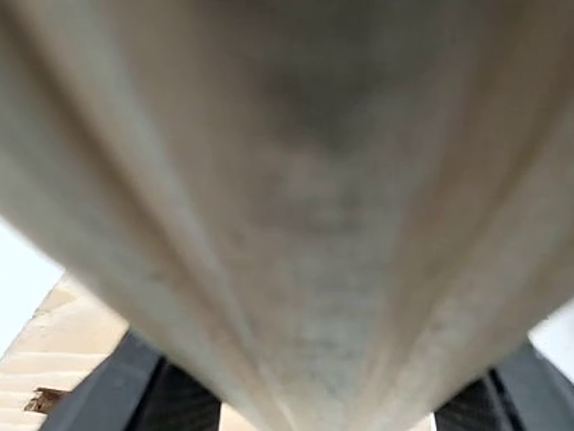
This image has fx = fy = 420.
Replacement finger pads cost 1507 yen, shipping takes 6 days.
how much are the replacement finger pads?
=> The replacement finger pads cost 1507 yen.
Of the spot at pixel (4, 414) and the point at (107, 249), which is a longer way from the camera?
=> The spot at pixel (4, 414).
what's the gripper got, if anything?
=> It appears to be holding a big blurry beige-brown piece with lengthwise ridges, right up against the camera.
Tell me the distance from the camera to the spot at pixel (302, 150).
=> About 4 cm.
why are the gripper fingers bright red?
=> they aren't, they're black/dark grey
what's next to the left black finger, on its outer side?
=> a pale wooden board
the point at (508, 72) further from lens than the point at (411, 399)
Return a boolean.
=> False
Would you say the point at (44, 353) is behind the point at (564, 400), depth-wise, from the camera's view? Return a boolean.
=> True
